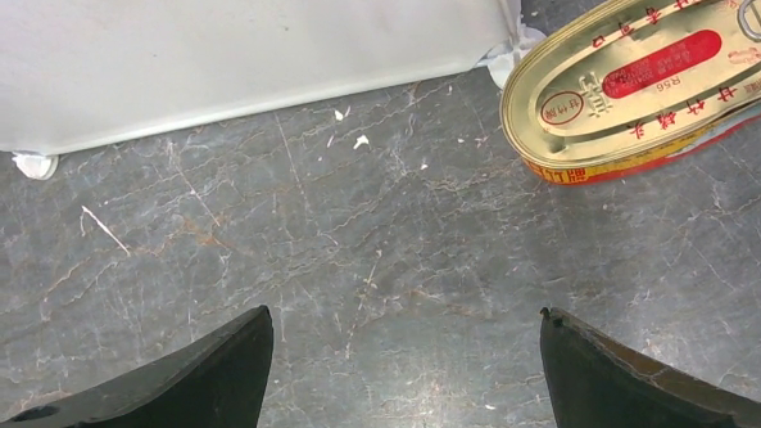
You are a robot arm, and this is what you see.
Q: Horizontal alignment with the oval gold tin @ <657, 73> requires moving which way, left or right? Reply in plain English.
A: Compared with the jaws, the oval gold tin is off to the right.
Q: Determine if the end effector, advanced 31 centimetres along its pointing direction, would still be short of the oval gold tin.
A: No.
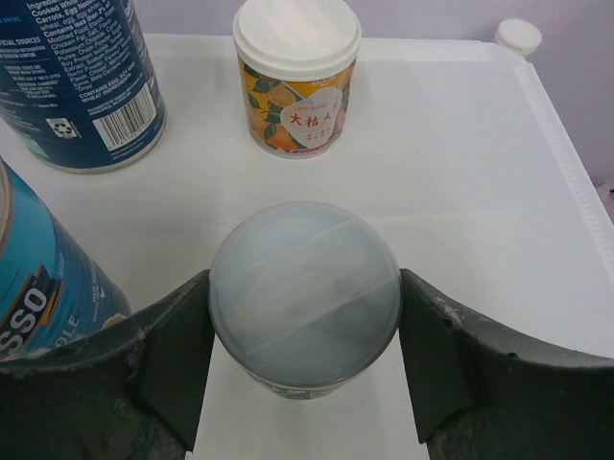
Q: Horizontal alignment with the tall blue-label can @ <82, 101> requires moving which way, left or right? Reply in plain English.
A: Compared with the jaws, the tall blue-label can @ <82, 101> is off to the left.
Q: Determine if the end effector, advanced 13 centimetres along its pointing direction, would still be short of the tall blue-label can @ <82, 101>.
A: No.
